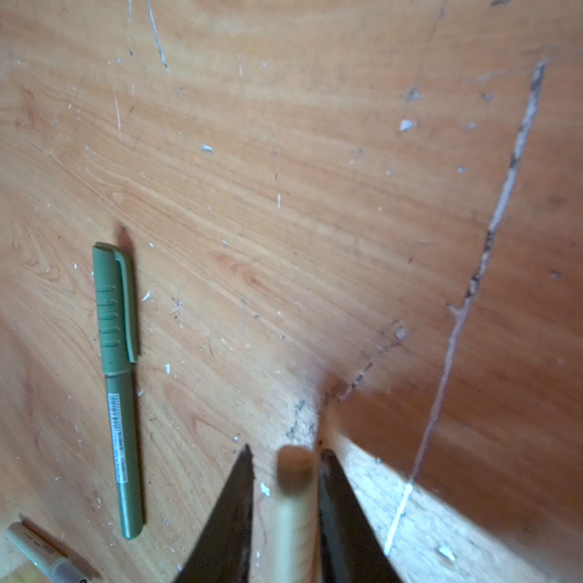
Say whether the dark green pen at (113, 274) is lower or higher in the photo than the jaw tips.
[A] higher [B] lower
A
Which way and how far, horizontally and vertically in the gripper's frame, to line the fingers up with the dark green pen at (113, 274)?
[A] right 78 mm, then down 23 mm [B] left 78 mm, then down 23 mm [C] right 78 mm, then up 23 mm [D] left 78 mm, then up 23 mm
D
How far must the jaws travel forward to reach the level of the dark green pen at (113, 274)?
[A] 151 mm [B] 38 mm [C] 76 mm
C
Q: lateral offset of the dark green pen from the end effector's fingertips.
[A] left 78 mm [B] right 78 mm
A
